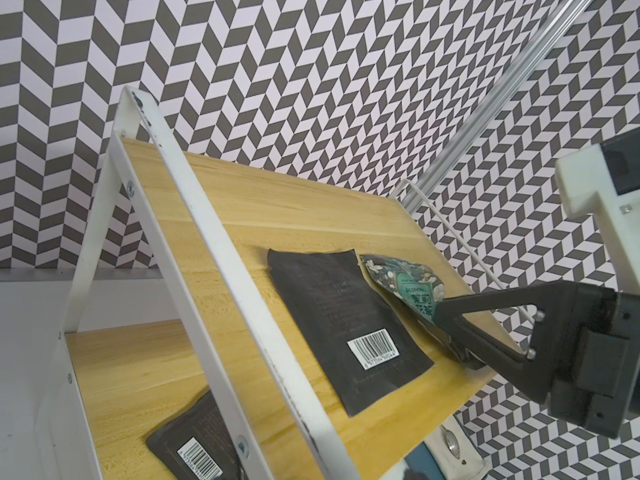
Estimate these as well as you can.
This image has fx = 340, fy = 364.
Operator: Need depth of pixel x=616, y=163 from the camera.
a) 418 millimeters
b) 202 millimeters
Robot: b
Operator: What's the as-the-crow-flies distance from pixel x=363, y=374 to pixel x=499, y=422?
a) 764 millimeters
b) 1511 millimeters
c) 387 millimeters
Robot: a
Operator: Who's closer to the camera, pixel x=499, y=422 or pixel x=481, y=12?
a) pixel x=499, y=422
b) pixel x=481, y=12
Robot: b
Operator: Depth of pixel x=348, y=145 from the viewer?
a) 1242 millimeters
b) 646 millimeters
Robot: b
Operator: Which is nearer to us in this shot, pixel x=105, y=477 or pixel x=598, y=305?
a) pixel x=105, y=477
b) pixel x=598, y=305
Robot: b
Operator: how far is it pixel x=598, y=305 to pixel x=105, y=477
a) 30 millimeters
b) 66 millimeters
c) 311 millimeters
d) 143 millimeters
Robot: c
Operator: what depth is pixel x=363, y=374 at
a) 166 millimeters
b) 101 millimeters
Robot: a
